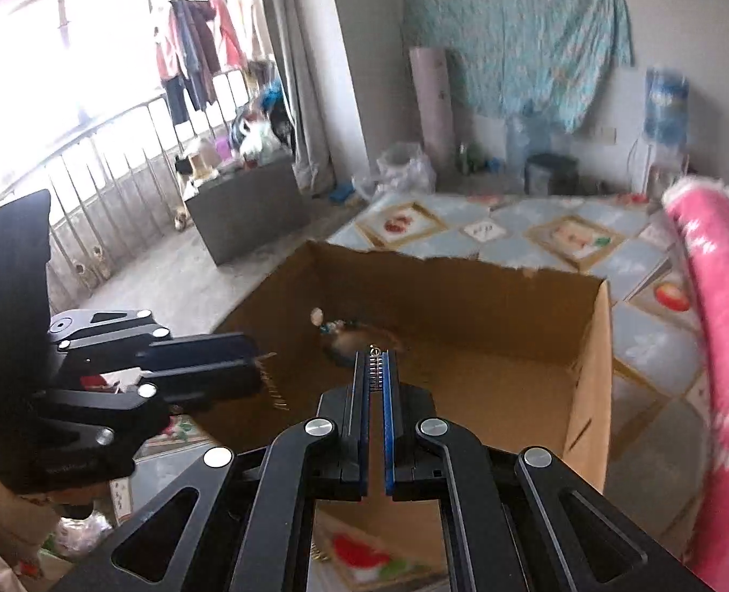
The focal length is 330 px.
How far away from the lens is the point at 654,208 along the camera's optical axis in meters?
0.391

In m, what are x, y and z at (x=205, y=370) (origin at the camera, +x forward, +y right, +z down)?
(0.120, -0.064, 0.030)

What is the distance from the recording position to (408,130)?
186.0 cm

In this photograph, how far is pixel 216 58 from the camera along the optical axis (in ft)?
4.955

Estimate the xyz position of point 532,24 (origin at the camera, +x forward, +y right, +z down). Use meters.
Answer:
(1.109, 0.857, -1.408)

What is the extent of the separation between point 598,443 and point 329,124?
1.907 metres

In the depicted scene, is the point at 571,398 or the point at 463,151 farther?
the point at 463,151

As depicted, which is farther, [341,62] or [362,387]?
[341,62]

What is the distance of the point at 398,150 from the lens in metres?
1.702

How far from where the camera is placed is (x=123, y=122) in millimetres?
1613

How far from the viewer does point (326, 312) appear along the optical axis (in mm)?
388

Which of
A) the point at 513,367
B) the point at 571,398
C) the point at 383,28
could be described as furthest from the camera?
the point at 383,28

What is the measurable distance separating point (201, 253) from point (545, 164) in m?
1.901

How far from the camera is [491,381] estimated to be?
0.284 meters

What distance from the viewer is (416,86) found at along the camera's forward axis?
160.4cm

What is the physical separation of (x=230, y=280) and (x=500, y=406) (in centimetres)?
140.4

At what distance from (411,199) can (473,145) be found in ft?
5.009

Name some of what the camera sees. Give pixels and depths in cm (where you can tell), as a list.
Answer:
- open cardboard box (584, 359): 22.8 cm
- small silver chain (375, 371)
- patterned bed (555, 236): 43.4 cm
